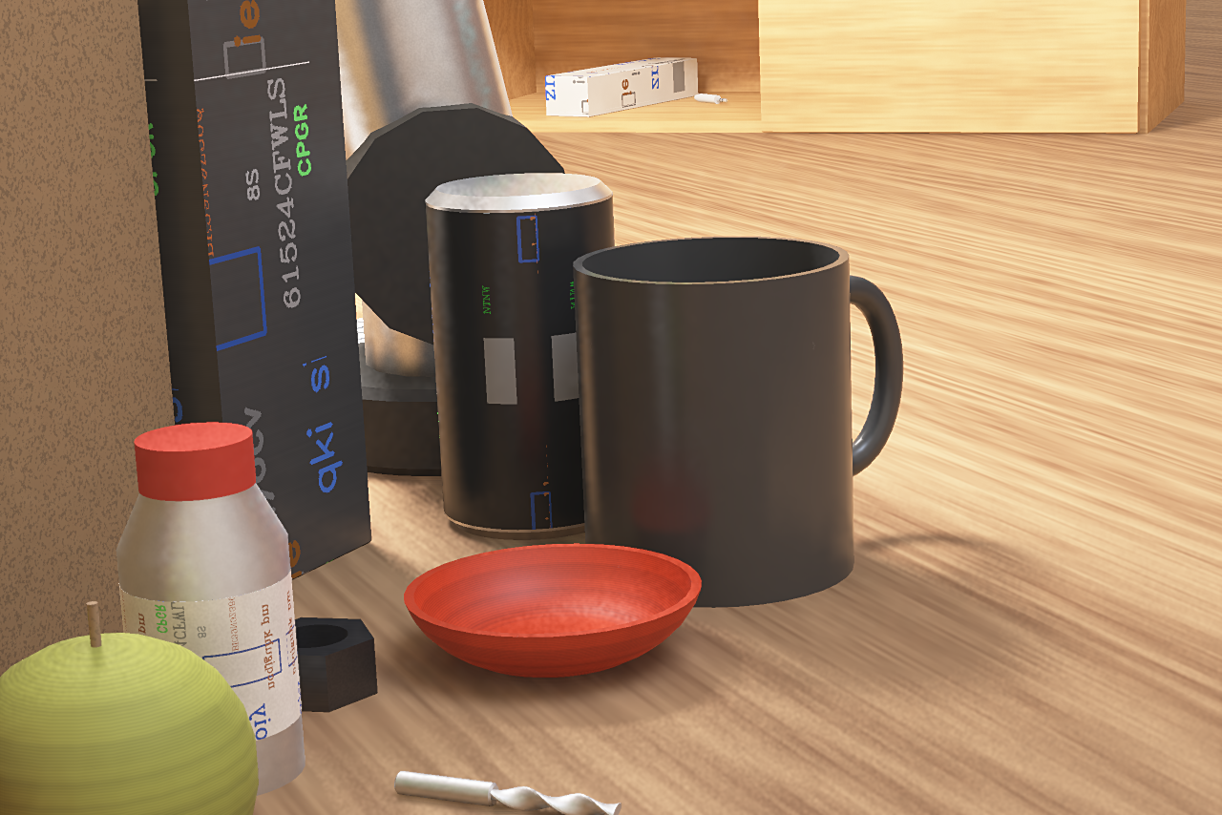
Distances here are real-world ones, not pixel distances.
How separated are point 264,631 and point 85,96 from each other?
0.19m

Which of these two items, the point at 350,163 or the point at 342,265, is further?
the point at 350,163

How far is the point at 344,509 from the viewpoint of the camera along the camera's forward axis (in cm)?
78.6

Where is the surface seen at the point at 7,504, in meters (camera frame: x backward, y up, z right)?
(-0.640, -0.027, -0.171)

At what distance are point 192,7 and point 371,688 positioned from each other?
0.710ft

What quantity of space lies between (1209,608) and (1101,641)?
47mm

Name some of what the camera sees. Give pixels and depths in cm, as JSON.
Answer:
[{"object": "nut", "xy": [334, 662], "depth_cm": 64.1}, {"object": "bottle", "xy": [217, 577], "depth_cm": 56.9}]

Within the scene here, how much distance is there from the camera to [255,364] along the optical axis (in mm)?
736

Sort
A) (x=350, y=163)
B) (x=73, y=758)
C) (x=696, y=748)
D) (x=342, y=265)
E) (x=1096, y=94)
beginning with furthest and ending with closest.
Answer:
(x=1096, y=94) → (x=350, y=163) → (x=342, y=265) → (x=696, y=748) → (x=73, y=758)

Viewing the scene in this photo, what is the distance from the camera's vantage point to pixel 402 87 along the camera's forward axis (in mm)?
872

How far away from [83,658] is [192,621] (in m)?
0.06

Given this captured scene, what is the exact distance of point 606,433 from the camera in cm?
72.3

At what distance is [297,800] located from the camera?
22.91 inches

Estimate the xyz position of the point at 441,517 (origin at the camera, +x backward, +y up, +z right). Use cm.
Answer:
(-83.1, -4.0, -6.2)

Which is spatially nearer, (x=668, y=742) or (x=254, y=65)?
(x=668, y=742)

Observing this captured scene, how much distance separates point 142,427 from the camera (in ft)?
2.32

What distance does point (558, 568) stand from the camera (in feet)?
2.35

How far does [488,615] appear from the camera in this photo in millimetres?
700
